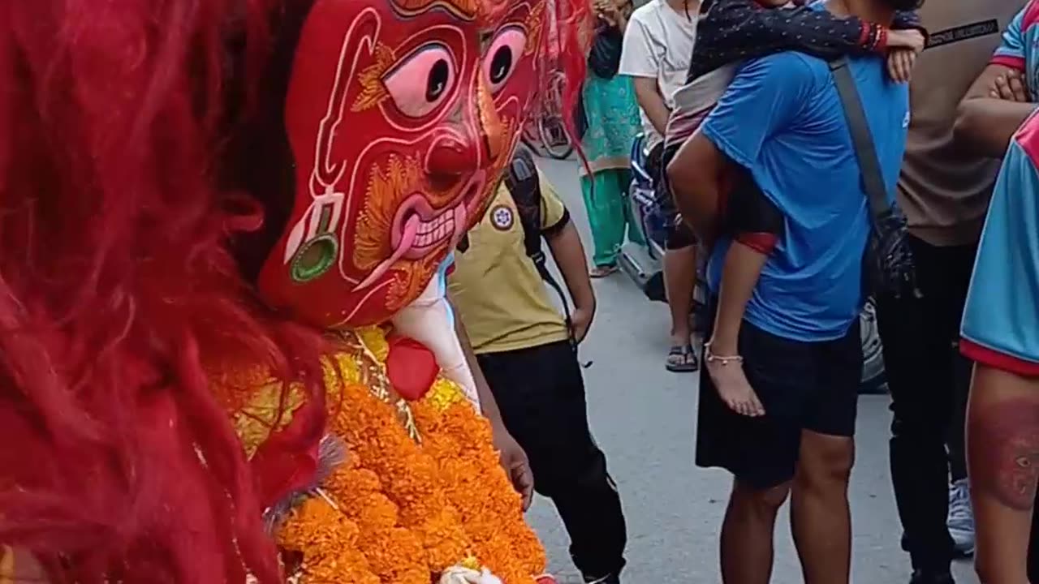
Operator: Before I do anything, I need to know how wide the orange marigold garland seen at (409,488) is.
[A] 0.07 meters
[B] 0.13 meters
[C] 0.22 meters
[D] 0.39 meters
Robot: D
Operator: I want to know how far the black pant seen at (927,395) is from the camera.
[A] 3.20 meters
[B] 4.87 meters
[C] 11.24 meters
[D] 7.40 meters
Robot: B
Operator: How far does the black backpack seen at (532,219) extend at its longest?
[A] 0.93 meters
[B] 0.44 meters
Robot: B
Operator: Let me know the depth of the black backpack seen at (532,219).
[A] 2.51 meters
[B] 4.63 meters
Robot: B
